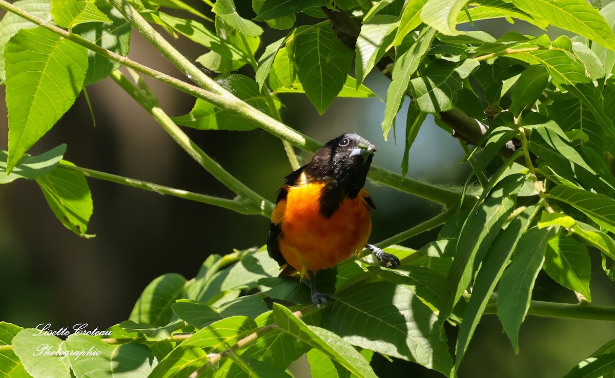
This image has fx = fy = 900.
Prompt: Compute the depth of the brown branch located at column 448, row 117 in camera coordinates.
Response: about 0.542 m

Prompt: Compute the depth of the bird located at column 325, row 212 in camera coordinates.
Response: about 0.689 m

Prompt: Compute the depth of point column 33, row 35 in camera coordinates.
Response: about 0.530 m

